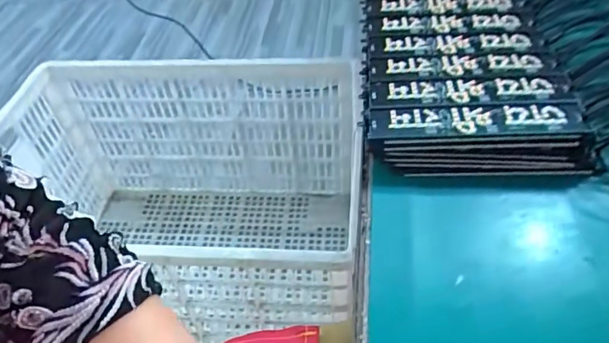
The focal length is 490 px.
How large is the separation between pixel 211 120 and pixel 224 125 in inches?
1.30

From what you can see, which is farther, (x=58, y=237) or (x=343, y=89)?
(x=343, y=89)

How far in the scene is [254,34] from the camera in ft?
6.743

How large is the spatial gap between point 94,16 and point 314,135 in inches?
65.64

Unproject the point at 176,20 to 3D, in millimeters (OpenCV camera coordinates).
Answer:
(-579, -682, 2198)

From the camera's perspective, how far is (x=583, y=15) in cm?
46.8

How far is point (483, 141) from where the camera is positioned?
38.6 centimetres

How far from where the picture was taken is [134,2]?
2.555 m

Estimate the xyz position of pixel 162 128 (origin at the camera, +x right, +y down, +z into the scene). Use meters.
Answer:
(-0.348, -0.106, 1.194)

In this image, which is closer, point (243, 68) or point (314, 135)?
point (243, 68)

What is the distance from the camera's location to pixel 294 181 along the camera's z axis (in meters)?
1.273

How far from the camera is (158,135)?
1.211m

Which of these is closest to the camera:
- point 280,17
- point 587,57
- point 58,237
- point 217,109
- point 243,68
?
point 58,237

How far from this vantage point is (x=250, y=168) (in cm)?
125.5

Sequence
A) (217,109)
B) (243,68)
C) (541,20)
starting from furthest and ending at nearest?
(217,109), (243,68), (541,20)

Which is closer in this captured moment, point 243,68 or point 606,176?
point 606,176

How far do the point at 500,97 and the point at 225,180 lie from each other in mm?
973

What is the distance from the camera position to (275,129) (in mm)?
1132

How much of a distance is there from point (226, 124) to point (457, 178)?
32.20 inches

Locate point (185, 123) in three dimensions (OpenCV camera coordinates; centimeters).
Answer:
(-28.6, -11.4, 117.0)

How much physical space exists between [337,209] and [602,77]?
2.721 feet

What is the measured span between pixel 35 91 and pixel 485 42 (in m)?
1.067

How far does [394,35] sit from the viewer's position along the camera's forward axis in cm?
49.6
